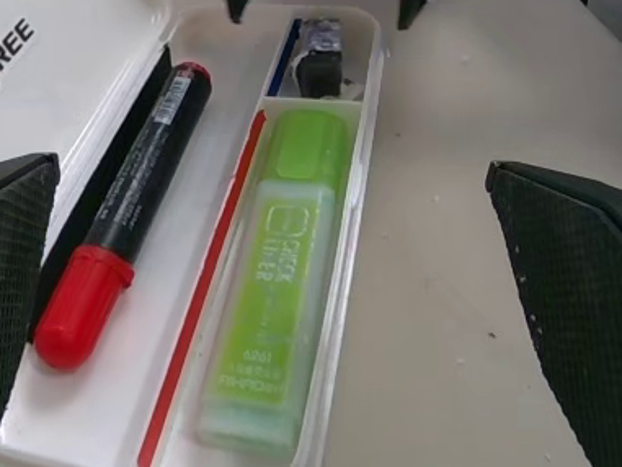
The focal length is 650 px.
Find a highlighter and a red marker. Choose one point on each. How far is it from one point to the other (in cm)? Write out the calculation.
Highlighter: pixel (283, 273), depth ~ 18.1 cm
Red marker: pixel (129, 209), depth ~ 20.3 cm
Difference in the image plane ~ 4.9 cm
Depth difference = 20.3 - 18.1 = 2.2 cm
Total distance = sqrt(difference in the image plane**2 + depth difference**2) = sqrt(4.9**2 + 2.2**2) = 5.4 cm
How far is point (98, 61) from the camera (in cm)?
23.9
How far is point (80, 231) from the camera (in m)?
0.20
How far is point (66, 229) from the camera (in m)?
0.20
